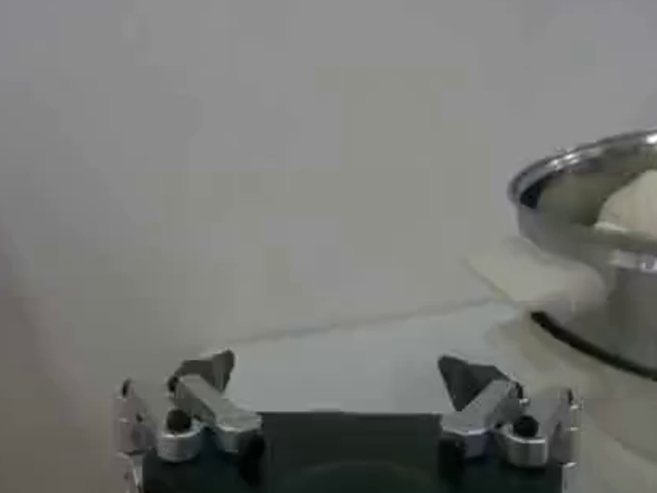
> ok so the surface at [184, 20] and the surface at [208, 303], which one is further away from the camera in this shot
Reply in plain English.
Measured from the camera, the farther of the surface at [184, 20] and the surface at [208, 303] is the surface at [208, 303].
> Roughly how far is the surface at [208, 303] from the surface at [429, 55] in the actual scene? Reply in plain English.
From the surface at [208, 303] to the surface at [429, 55] it is 16.4 in.
> Please report the distance between the lens and the surface at [251, 252]. Reply in plain English.
The range from the camera to the surface at [251, 252] is 26.7 in.
> how far away is the surface at [355, 402] from the camera in this shot
Reply in plain English.
The surface at [355, 402] appears at a camera distance of 21.8 in.
> From the camera, how far is the surface at [429, 55]? Reply in plain English.
The camera is separated from the surface at [429, 55] by 23.0 in.
> Please estimate how far the surface at [646, 392] lies from the surface at [251, 252]. Reply in plain English.
As the crow flies, the surface at [646, 392] to the surface at [251, 252] is 19.4 in.
> depth from camera for the surface at [646, 392]
Reply in plain English.
Seen from the camera, the surface at [646, 392] lies at a depth of 10.3 in.
